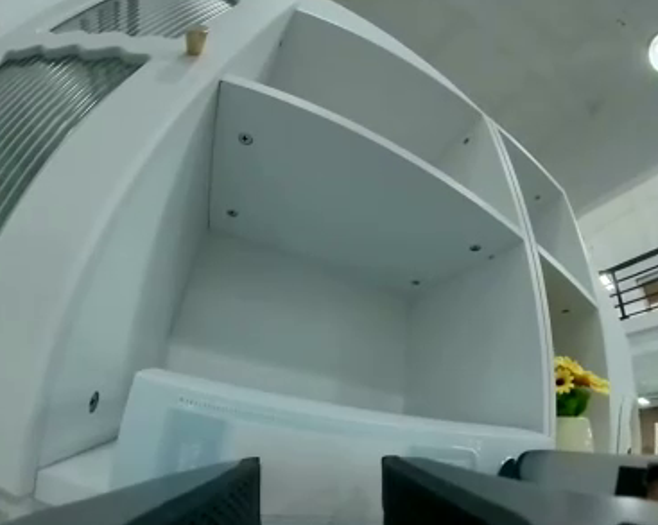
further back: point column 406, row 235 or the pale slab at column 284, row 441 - point column 406, row 235
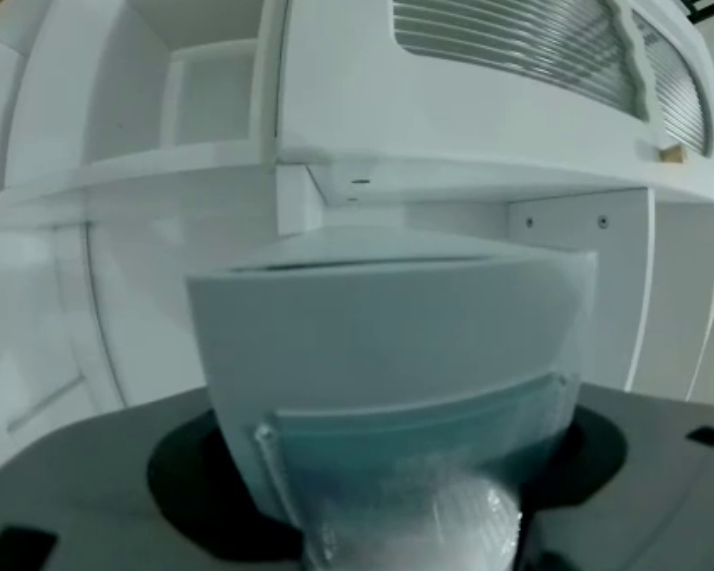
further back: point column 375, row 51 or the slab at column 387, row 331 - point column 375, row 51
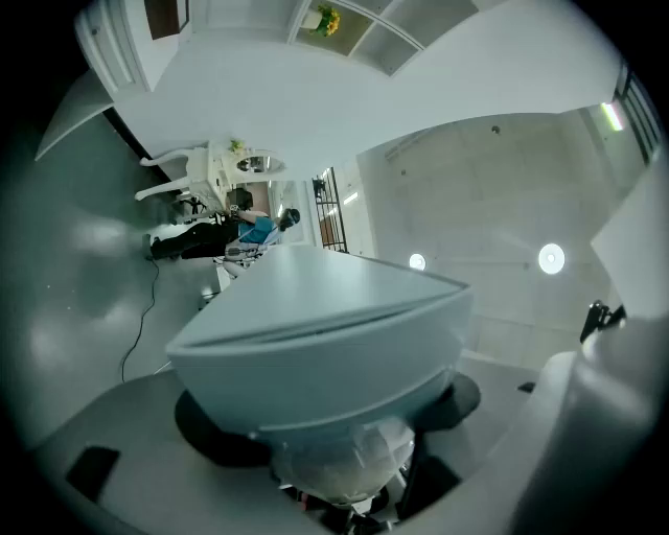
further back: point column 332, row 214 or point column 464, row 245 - point column 332, row 214
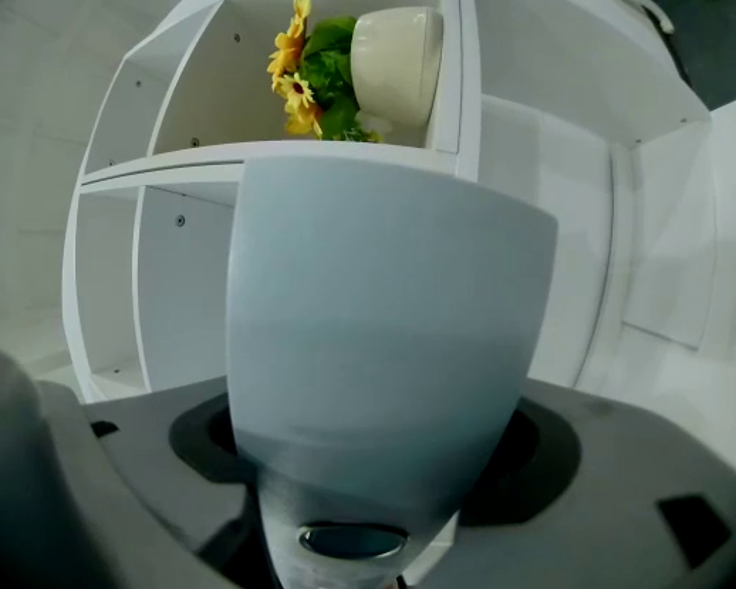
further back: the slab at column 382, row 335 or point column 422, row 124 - point column 422, row 124
